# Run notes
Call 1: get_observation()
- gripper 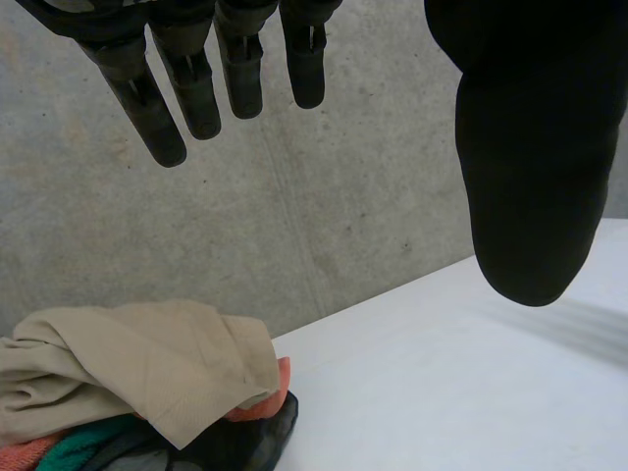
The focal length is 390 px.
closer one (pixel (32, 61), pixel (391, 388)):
pixel (391, 388)
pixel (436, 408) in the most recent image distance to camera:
16.1in
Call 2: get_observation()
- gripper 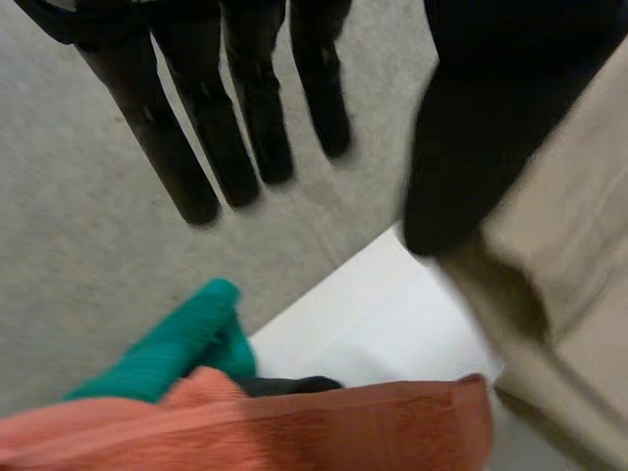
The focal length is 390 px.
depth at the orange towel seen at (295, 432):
6.0in
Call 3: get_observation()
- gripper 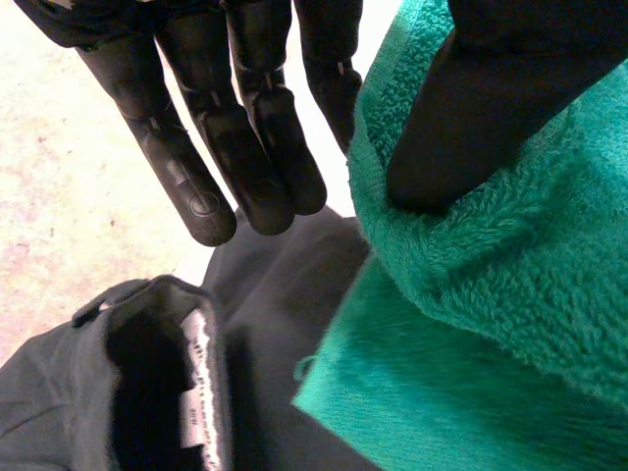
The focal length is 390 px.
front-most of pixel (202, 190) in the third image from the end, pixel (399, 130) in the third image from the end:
pixel (202, 190) in the third image from the end
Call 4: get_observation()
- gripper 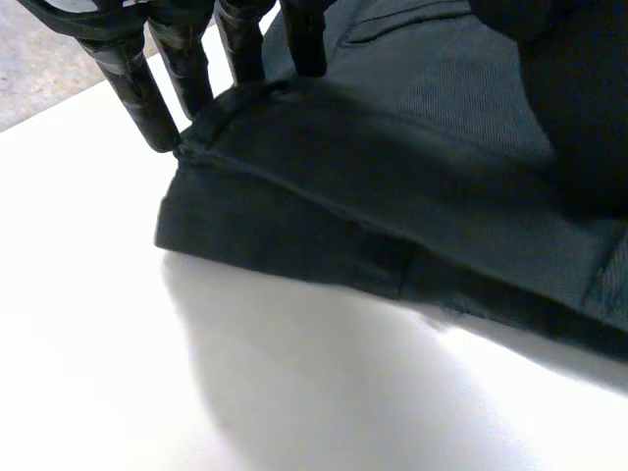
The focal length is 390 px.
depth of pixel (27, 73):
19.1in
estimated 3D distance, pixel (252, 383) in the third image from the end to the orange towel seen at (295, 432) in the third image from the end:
4.4in
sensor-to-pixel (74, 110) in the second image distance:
17.4in
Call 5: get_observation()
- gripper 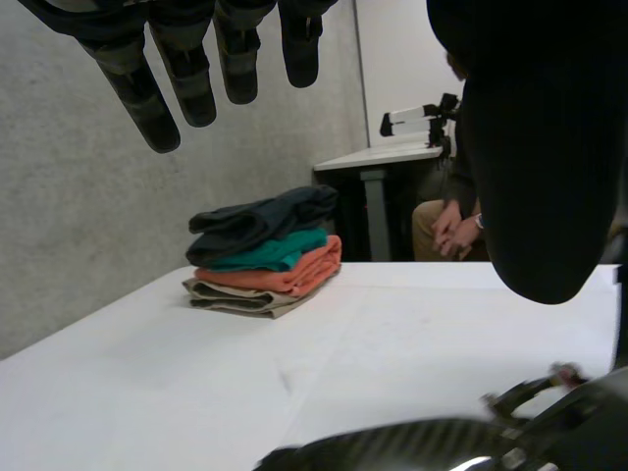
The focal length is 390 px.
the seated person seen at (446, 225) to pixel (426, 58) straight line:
66.6in
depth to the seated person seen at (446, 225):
51.8in
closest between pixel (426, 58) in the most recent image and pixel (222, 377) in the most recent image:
pixel (222, 377) in the most recent image
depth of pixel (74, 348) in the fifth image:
24.5in
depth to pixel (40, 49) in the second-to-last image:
19.1in
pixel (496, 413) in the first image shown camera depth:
14.9in
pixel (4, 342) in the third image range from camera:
17.3in
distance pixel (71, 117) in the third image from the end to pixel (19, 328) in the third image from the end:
10.1in
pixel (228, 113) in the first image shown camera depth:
26.6in
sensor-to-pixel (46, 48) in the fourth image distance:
19.2in
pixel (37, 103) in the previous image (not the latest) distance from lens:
19.8in
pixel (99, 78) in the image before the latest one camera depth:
20.9in
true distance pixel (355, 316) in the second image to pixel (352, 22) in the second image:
16.8in
